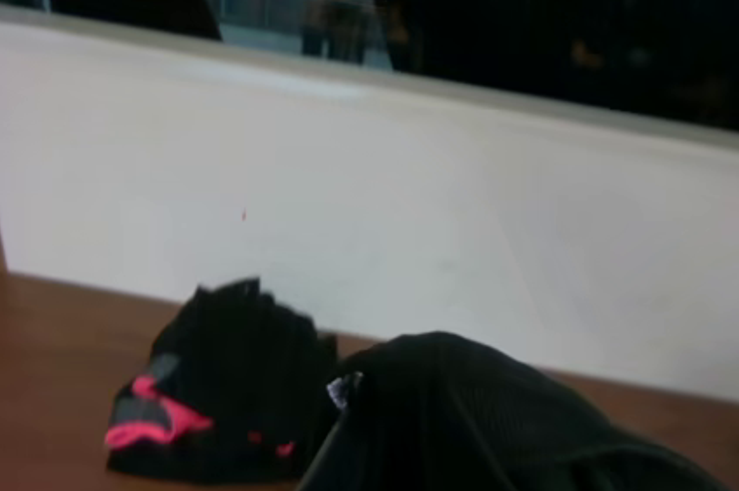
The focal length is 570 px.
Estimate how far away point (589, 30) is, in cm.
66.6
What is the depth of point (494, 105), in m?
0.672
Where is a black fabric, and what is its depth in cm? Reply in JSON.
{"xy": [250, 373], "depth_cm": 59.9}
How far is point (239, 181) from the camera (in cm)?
73.0
